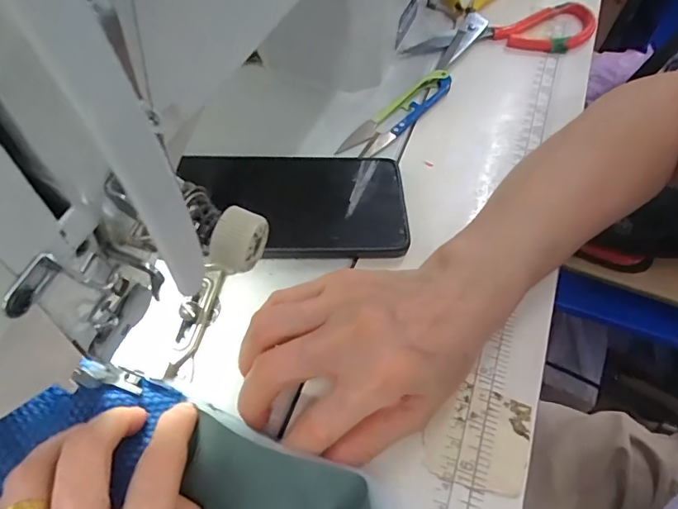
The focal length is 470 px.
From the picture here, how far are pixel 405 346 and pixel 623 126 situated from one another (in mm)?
228

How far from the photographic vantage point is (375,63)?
1.218 feet

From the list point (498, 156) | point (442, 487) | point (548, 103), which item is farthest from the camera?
point (548, 103)

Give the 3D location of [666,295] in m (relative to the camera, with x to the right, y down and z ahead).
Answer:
(0.395, 0.049, 0.572)

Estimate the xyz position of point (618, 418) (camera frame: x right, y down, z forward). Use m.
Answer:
(0.256, 0.150, 0.435)

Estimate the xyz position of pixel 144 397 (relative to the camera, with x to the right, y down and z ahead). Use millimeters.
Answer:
(-100, 74, 245)

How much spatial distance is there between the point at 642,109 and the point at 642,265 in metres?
0.33

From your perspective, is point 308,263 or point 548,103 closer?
point 308,263

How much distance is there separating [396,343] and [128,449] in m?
0.14

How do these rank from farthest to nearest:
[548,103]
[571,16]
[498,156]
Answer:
[571,16] > [548,103] > [498,156]

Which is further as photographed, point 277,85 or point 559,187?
point 277,85

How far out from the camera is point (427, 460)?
24.1 centimetres

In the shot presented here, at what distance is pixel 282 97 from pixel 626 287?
0.47 metres

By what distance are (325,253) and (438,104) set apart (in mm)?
167

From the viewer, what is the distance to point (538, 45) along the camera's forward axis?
440 millimetres

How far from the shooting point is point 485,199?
0.34 metres

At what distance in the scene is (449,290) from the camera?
24.7cm

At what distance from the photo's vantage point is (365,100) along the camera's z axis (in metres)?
0.38

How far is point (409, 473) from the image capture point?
23.6 cm

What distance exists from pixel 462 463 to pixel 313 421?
0.09 m

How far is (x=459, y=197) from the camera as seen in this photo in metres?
0.34

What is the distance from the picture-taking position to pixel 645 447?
40.5 cm

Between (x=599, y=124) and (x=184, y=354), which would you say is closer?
(x=184, y=354)
